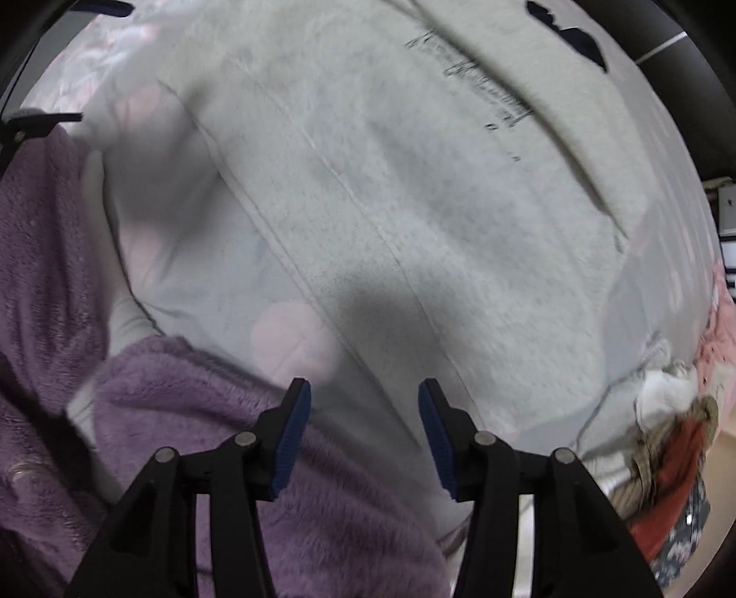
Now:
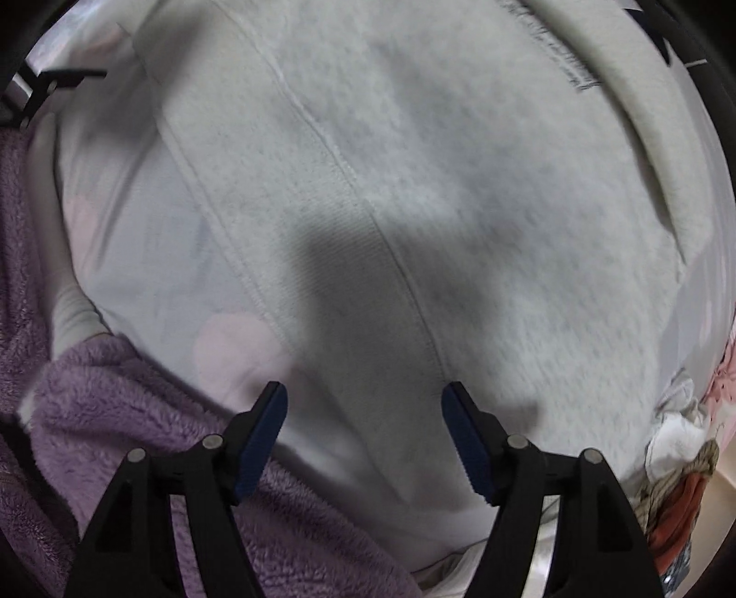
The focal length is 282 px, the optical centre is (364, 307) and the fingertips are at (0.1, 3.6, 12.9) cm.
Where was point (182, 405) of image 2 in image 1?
[235, 381]
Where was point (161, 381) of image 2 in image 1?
[214, 366]
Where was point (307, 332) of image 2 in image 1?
[340, 307]
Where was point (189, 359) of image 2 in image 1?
[248, 341]
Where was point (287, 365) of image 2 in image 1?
[326, 334]
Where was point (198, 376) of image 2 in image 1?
[254, 353]
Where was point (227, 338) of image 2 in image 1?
[280, 321]
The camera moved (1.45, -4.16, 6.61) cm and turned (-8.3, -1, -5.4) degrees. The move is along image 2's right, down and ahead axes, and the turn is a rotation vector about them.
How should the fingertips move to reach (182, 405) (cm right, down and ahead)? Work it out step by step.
Match in image 1: (235, 381)
Lens distortion: too large to triangulate
Estimated depth ≈ 13.6 cm
Right of the camera ≈ -10.9 cm
Down from the camera ≈ 5.9 cm
Offset = (right, down, depth) - fingertips = (-10.9, 5.9, 13.6) - (0.1, 3.6, 12.9) = (-11.0, 2.3, 0.7) cm
Is that point where the fingertips would close? no
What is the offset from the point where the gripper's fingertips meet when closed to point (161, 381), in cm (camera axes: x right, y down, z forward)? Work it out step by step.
Match in image 1: (214, 366)
Lens distortion: too large to triangulate
Estimated depth ≈ 13.6 cm
Right of the camera ≈ -12.5 cm
Down from the camera ≈ 4.5 cm
Offset = (right, down, depth) - fingertips = (-12.5, 4.5, 13.6) - (0.1, 3.6, 12.9) = (-12.6, 0.9, 0.7) cm
Is that point where the fingertips would close? no
